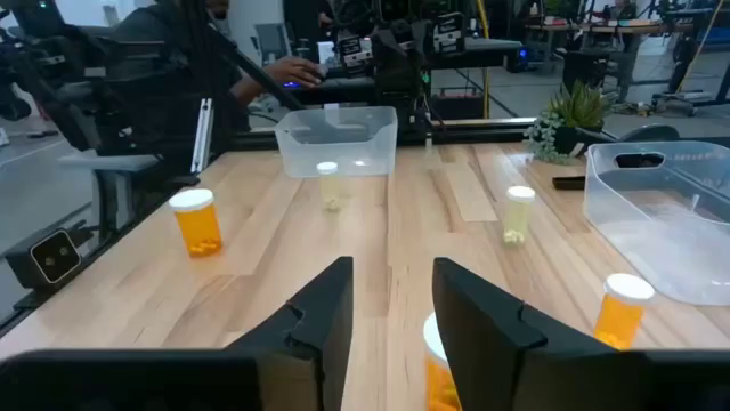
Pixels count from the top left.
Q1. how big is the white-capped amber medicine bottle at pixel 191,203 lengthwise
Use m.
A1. Looks like 0.075m.

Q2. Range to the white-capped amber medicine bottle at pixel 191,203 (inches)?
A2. 15.2in, roughly.

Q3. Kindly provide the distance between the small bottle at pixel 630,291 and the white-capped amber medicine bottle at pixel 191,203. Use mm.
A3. The distance is about 387mm.

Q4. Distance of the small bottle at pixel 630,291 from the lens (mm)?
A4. Roughly 239mm from the viewpoint.

